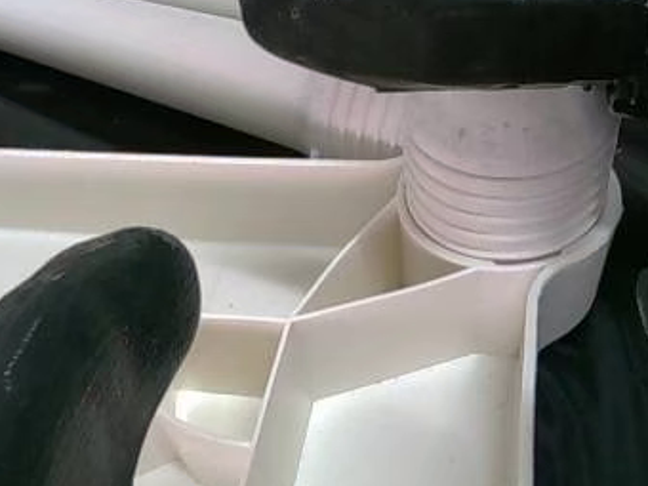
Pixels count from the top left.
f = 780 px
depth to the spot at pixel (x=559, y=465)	19.0 cm
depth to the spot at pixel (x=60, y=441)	6.5 cm
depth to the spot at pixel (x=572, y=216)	18.0 cm
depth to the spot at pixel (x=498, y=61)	11.4 cm
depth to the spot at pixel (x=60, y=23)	30.1 cm
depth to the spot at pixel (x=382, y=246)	20.7 cm
